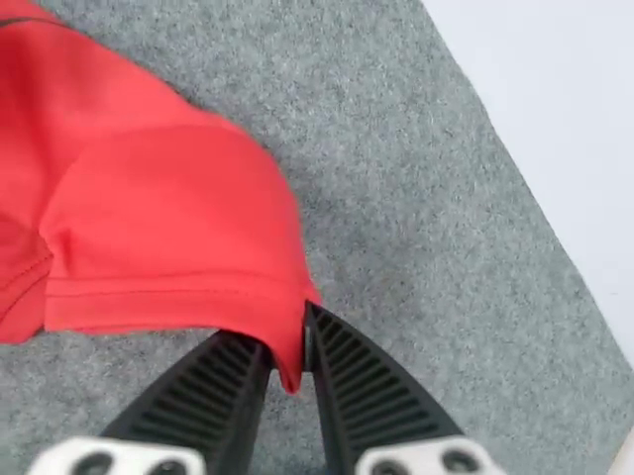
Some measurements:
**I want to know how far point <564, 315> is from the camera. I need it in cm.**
40.8 cm, roughly.

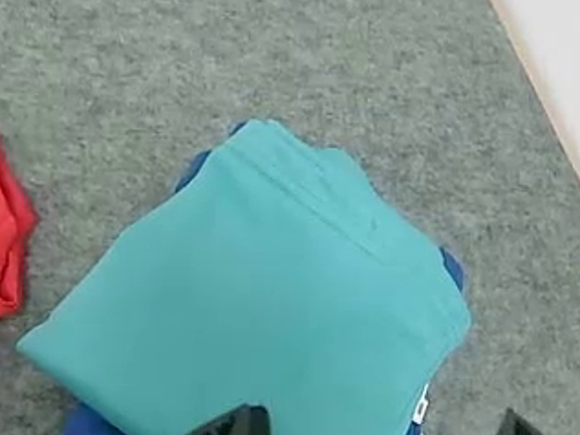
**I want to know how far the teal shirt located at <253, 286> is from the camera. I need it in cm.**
34.4 cm, roughly.

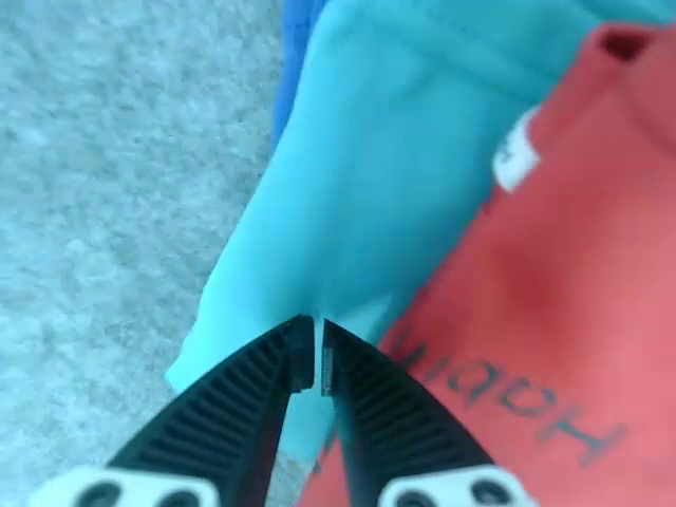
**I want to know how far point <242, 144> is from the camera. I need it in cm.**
15.4 cm, roughly.

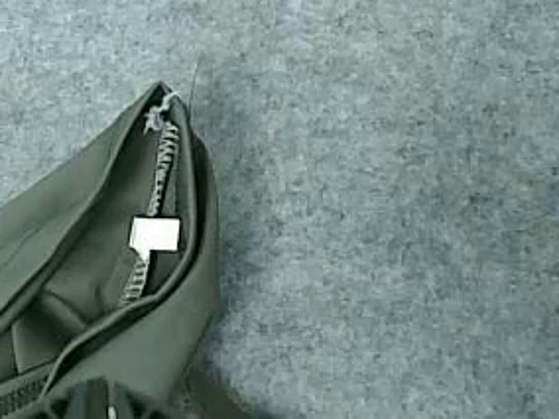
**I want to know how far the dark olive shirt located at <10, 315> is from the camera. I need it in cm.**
29.4 cm, roughly.

